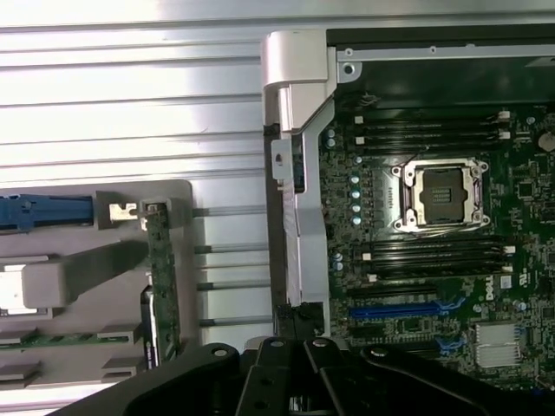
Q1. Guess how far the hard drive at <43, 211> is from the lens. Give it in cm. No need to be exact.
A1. 25 cm.

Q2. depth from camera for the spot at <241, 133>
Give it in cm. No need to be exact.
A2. 36 cm.

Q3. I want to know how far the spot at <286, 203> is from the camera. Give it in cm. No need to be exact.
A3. 29 cm.

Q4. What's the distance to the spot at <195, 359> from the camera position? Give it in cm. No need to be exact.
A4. 10 cm.

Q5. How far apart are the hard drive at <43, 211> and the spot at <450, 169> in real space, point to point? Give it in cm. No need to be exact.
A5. 37 cm.

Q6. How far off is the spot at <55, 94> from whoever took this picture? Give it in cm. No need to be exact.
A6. 36 cm.

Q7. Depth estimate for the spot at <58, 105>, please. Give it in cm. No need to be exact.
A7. 36 cm.

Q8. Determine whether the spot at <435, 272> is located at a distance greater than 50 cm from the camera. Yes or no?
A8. No.

